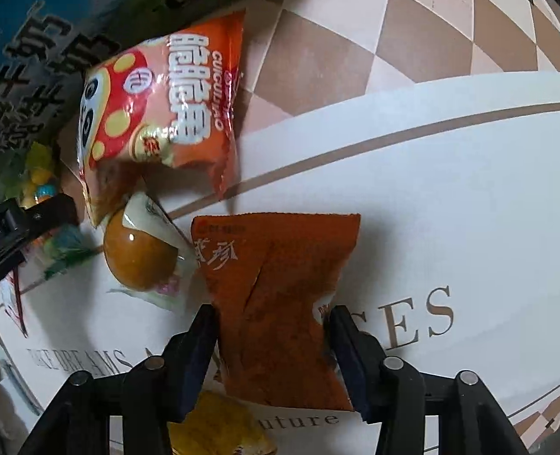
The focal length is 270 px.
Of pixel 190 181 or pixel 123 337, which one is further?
pixel 123 337

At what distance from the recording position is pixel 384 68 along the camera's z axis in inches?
3.75

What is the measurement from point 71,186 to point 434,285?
21.7 cm

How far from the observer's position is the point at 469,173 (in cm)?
9.5

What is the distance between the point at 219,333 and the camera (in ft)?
0.335

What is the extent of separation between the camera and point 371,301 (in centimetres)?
11.4

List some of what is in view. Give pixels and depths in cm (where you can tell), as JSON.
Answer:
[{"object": "orange snack packet", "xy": [275, 261]}, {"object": "box", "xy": [14, 56]}, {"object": "red panda snack bag", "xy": [162, 100], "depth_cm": 8.5}, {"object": "yellow packet", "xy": [213, 437]}]

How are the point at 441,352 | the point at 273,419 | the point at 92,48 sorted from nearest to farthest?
1. the point at 92,48
2. the point at 441,352
3. the point at 273,419

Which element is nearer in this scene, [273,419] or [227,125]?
[227,125]

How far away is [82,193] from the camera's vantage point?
13.6 cm

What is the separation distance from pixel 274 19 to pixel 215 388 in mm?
209

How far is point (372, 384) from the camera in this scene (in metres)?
0.063

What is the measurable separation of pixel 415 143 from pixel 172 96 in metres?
0.098

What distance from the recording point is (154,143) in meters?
0.087

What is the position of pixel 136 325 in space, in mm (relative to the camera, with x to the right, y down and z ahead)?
(-91, 61, 144)

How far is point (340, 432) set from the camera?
0.439 ft

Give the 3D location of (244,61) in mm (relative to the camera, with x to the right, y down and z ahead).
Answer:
(-16, -76, 105)

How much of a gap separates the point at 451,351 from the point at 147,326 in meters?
0.176
